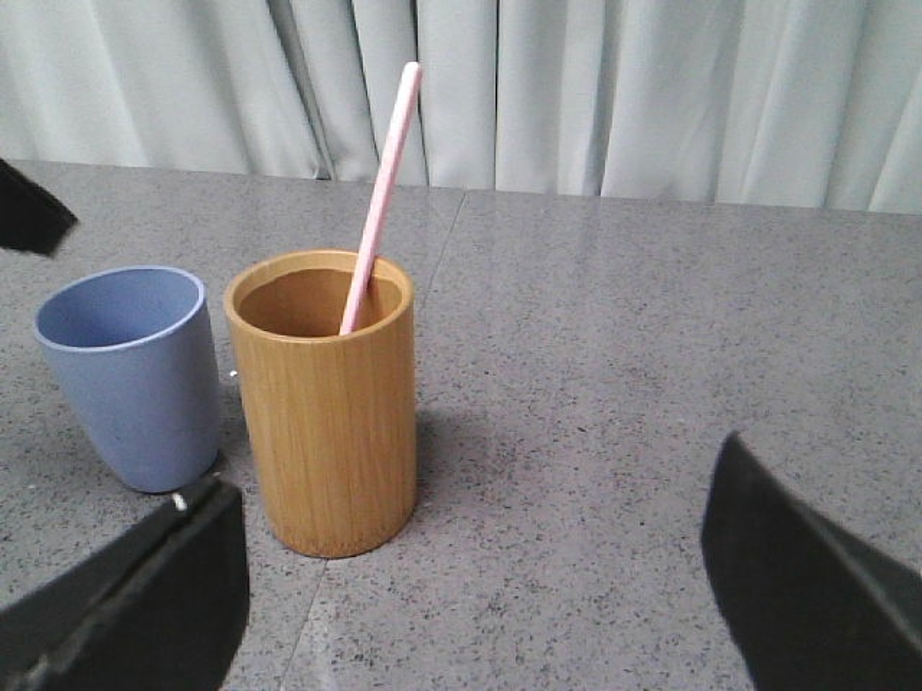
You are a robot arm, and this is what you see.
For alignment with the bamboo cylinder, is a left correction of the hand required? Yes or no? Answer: Yes
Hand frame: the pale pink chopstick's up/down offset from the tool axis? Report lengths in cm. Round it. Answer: Up 1 cm
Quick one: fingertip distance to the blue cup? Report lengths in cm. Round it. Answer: 26 cm
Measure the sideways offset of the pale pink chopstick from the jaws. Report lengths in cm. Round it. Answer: Left 4 cm
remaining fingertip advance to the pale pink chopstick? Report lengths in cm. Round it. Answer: 23 cm
